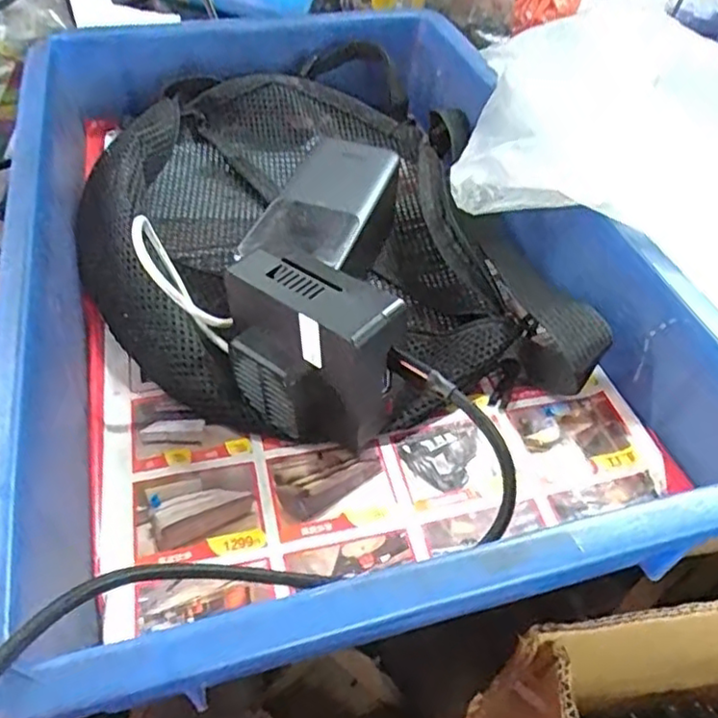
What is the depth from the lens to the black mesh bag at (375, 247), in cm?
38.6
